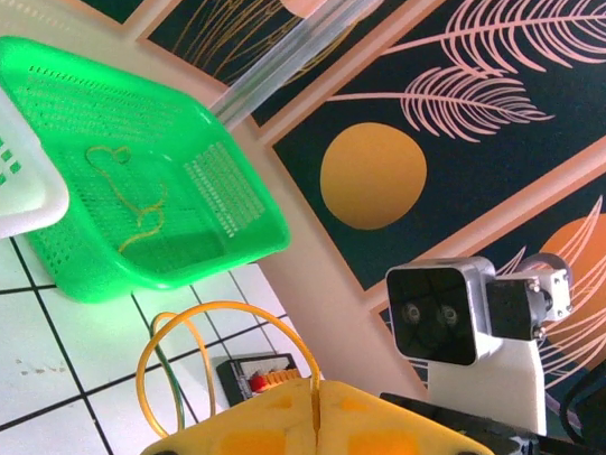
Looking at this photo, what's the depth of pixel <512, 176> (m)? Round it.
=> 0.66 m.
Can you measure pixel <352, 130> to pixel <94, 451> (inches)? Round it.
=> 23 in.
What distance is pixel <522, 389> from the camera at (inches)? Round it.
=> 7 in.
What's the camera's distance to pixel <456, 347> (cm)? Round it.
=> 18 cm.
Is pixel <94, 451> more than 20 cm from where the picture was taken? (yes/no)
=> Yes.
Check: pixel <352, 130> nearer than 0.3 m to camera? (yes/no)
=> No.
